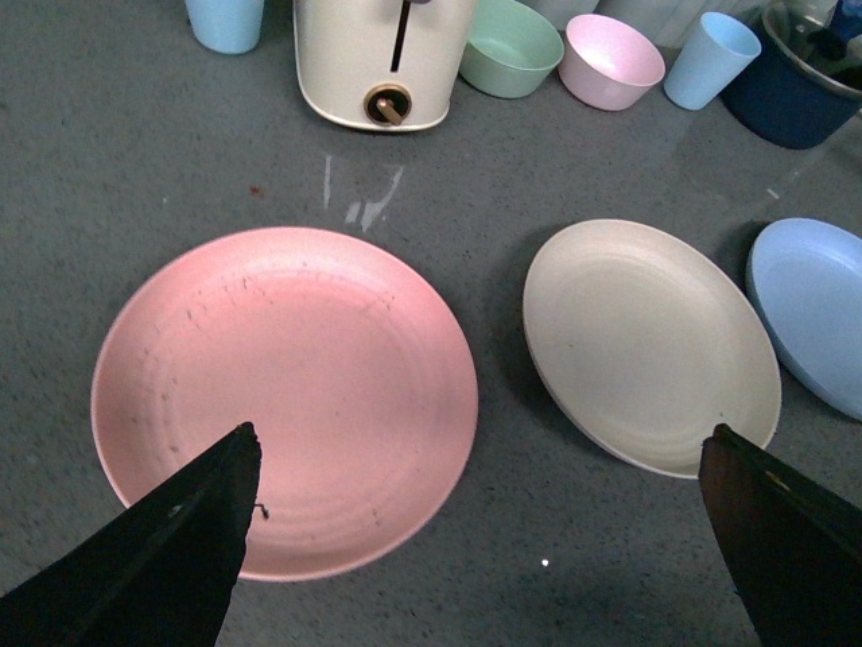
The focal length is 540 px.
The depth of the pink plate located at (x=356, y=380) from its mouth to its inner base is 2.6 cm.
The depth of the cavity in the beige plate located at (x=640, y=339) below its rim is 2.0 cm.
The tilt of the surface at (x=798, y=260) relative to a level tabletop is 3 deg.
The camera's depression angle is 56 deg.
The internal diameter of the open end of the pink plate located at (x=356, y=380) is 21.3 cm.
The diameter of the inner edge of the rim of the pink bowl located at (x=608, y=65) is 10.7 cm.
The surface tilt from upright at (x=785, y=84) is 3 deg.
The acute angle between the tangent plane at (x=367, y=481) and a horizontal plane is 4 deg.
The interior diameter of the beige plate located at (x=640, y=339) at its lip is 20.9 cm.
